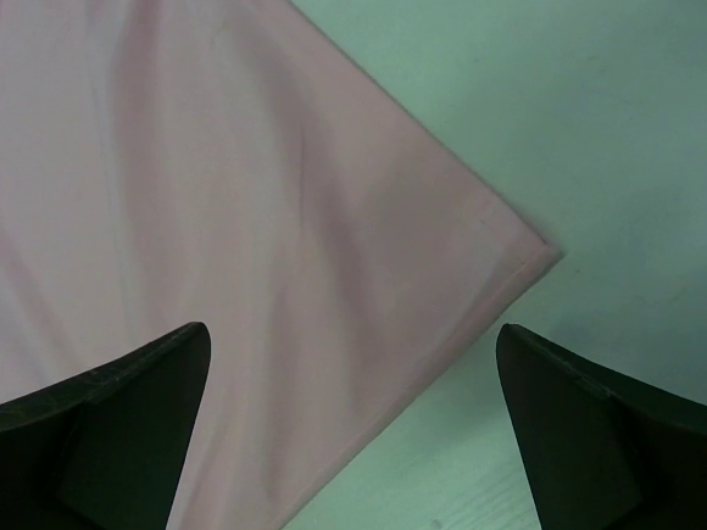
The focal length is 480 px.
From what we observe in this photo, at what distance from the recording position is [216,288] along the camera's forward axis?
272mm

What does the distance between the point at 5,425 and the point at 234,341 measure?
19.5 centimetres

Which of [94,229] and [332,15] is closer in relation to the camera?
[332,15]

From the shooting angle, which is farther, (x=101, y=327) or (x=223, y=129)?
(x=101, y=327)

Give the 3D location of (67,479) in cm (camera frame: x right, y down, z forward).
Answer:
(-4.7, 3.5, 7.8)

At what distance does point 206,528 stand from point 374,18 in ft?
0.945

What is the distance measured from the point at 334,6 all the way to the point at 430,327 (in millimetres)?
175

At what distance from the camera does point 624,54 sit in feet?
0.645

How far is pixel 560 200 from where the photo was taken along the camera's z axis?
0.202 metres

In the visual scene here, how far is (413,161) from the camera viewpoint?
0.752 feet

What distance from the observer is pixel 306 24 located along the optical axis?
0.260 metres

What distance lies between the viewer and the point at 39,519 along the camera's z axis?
7.1 centimetres

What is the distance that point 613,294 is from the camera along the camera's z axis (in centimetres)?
19.3

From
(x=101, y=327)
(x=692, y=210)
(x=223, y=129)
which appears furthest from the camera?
(x=101, y=327)

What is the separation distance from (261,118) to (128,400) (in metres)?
0.202

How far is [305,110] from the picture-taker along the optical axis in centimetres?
25.6

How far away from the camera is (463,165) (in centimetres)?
22.0

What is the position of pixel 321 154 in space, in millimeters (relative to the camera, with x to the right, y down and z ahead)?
(-17, -58, 250)

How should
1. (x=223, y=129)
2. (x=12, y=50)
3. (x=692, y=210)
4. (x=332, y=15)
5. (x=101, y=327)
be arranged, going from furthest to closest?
(x=12, y=50) → (x=101, y=327) → (x=223, y=129) → (x=332, y=15) → (x=692, y=210)

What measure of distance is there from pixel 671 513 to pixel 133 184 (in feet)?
1.024

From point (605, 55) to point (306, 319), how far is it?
18.0cm

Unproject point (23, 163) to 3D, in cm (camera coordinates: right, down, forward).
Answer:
(-24.1, -7.4, 34.7)

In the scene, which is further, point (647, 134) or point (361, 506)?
point (361, 506)
